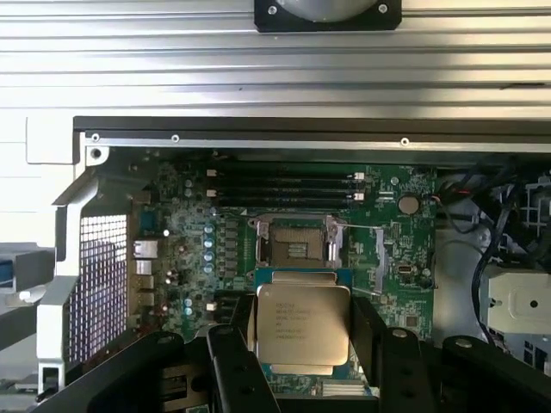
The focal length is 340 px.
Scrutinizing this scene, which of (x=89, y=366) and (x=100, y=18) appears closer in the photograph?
(x=89, y=366)

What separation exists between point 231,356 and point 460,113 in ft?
1.256

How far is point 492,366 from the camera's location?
0.084 metres

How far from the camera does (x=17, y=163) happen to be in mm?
388

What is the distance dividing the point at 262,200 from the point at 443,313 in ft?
0.757

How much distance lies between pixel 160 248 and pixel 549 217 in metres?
0.352

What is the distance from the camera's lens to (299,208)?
0.355 meters

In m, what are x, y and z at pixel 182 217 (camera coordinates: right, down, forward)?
(-0.098, 0.007, 0.360)

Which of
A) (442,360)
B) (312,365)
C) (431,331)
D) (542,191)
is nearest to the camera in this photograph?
(442,360)

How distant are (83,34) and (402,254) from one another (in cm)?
43.4

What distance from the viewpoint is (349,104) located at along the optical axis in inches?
14.73

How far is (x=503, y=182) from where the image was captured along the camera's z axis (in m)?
0.339

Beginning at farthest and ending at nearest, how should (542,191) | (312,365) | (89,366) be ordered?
(542,191)
(89,366)
(312,365)

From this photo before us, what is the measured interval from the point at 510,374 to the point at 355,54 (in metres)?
0.364

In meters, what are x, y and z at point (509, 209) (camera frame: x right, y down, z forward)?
(0.222, -0.001, 0.317)

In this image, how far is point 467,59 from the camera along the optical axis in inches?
14.52

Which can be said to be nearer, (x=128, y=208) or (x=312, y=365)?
(x=312, y=365)

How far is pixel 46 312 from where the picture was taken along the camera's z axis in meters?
0.210

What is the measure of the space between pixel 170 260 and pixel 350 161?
0.214 metres

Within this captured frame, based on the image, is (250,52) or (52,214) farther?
(250,52)

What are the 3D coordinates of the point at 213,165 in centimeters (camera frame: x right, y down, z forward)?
(-6.4, -4.7, 35.5)

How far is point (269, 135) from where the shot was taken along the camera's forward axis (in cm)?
20.6

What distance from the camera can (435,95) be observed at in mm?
370
